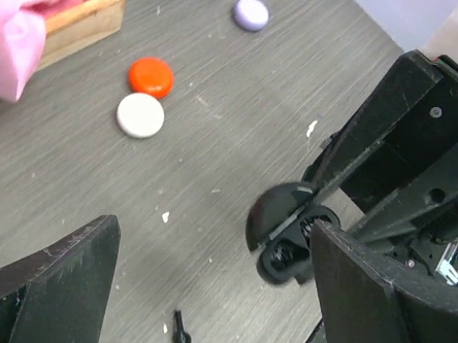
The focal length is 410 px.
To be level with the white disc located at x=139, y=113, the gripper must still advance 9 in.
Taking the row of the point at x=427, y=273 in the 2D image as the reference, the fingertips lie above it.
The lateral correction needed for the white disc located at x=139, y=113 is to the left.
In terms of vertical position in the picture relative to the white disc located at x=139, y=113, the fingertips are further down.
